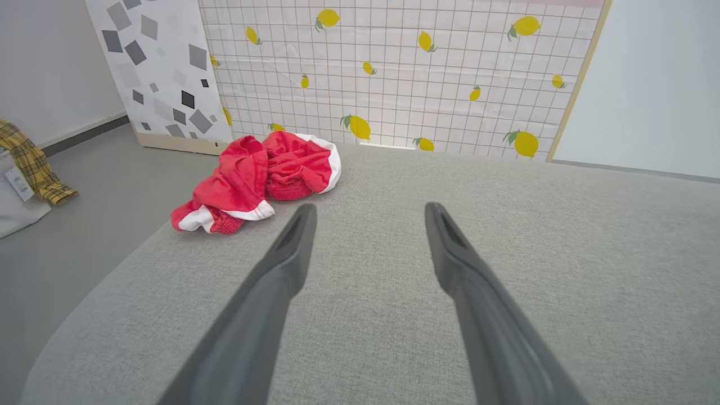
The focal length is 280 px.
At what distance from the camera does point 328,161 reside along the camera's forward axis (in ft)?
1.204

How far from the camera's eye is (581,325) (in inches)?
8.71

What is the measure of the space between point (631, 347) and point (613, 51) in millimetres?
1066

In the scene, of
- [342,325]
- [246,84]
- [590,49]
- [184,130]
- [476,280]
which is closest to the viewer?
[476,280]

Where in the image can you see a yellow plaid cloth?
[31,162]

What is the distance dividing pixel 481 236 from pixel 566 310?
10.0 centimetres

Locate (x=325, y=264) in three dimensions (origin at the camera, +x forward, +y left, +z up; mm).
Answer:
(278, 33, -74)

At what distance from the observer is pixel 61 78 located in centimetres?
123.7

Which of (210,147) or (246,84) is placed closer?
(246,84)

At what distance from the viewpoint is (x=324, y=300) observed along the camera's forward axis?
247mm

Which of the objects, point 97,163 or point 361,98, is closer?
point 361,98

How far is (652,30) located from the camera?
798 mm

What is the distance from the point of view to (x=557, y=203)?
0.356 metres

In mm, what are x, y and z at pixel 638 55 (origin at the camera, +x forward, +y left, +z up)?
(842, -910, 442)

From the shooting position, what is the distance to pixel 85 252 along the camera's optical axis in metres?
0.787

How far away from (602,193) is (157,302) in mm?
561

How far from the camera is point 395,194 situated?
371 millimetres

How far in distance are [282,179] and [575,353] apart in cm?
33.0
